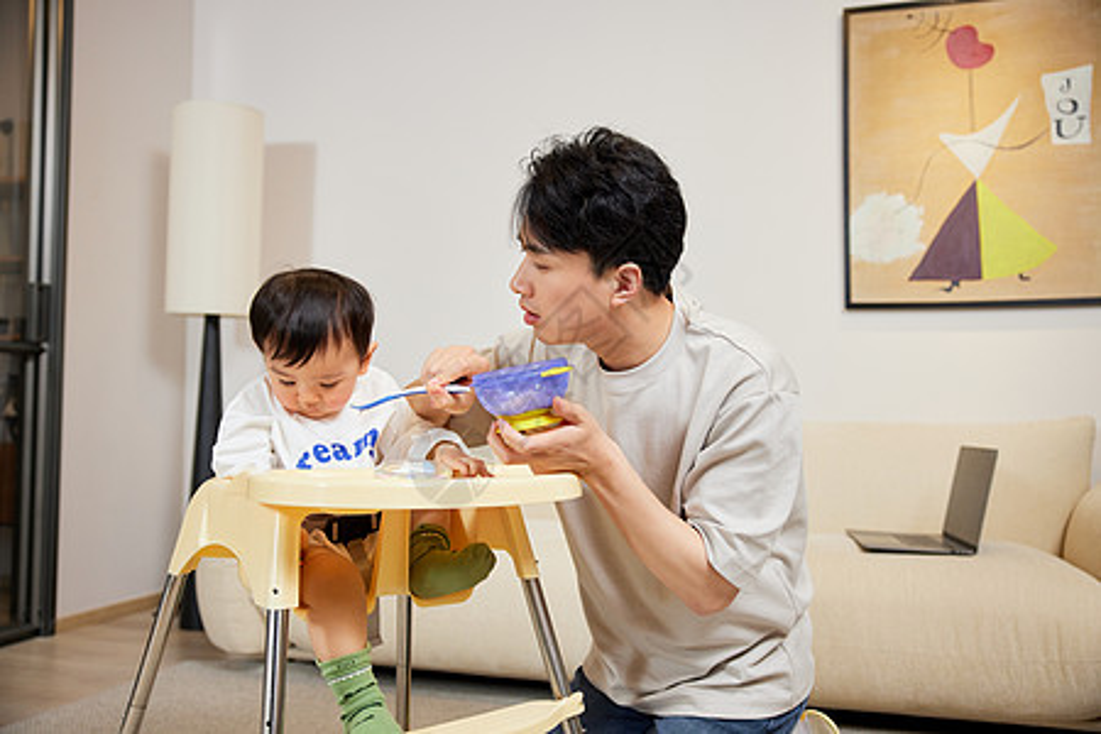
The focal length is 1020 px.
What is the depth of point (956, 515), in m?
2.395
